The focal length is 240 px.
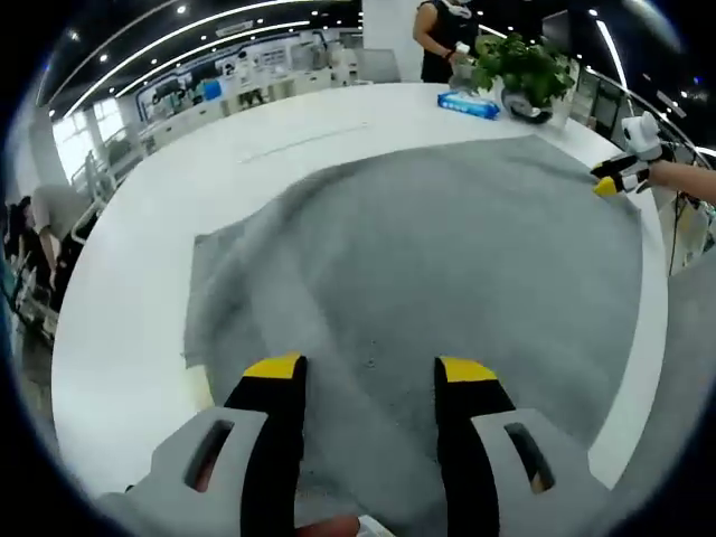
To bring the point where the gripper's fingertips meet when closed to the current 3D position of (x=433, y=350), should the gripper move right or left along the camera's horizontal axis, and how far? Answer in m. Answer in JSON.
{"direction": "right", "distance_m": 0.040}

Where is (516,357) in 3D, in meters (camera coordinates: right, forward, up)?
(0.092, 0.116, -0.059)

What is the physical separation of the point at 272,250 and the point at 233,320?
67 millimetres

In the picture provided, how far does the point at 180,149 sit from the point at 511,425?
811mm

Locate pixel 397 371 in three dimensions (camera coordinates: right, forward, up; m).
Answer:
(0.017, 0.119, -0.060)

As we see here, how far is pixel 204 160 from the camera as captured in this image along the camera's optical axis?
13.96 inches

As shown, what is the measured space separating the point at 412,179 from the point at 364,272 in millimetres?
136

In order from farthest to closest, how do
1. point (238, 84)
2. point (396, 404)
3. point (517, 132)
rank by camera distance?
point (238, 84) > point (517, 132) > point (396, 404)

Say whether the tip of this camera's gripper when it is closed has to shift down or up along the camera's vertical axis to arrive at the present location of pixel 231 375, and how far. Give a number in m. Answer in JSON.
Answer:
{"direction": "down", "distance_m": 0.020}

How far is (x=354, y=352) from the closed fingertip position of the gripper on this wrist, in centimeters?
0.6

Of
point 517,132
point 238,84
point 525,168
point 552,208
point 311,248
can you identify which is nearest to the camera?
point 311,248

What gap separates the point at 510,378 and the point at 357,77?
2449 millimetres

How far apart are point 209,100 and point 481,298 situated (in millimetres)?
3034

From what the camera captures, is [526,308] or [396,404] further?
[526,308]

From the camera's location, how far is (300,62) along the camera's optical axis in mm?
2145

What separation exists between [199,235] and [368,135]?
287mm

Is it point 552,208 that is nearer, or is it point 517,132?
point 552,208

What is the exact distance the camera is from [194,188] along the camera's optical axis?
27.8cm

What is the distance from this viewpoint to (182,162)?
37.7 cm

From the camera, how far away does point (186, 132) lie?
141.3 cm

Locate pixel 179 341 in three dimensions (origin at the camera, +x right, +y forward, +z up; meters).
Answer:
(-0.139, 0.127, -0.060)

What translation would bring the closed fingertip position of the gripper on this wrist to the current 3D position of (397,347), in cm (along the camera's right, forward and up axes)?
(2.0, 0.5, 0.1)

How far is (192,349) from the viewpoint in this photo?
12.5 centimetres

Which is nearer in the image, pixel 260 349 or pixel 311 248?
pixel 260 349

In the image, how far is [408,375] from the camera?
0.384ft

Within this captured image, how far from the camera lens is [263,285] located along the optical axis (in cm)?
16.0

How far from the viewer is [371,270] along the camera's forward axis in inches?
6.55
